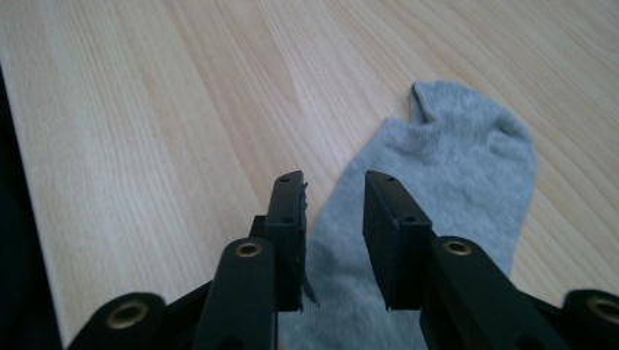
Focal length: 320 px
1. How far does the spot at (x=518, y=257) sit from the spot at (x=111, y=286), in centimeters? Leave out the unit.
17.3
2. How far does the spot at (x=556, y=301) sit from the spot at (x=137, y=113), in centimeters? Leave out the unit.
21.0
3. How far does the spot at (x=38, y=129) sit from the spot at (x=256, y=96), in centimeters? Leave out the unit.
9.8
4. Give me the range from the camera to the spot at (x=137, y=113). (Unit: centimeters) Leave out the unit.
15.0
5. Checking: how far is the spot at (x=256, y=96) from my camera right now, in centimeters? Leave out the unit.
16.4
6. Work out which of the spot at (x=111, y=286) and the spot at (x=556, y=301) is closer to the camera.
spot at (x=111, y=286)
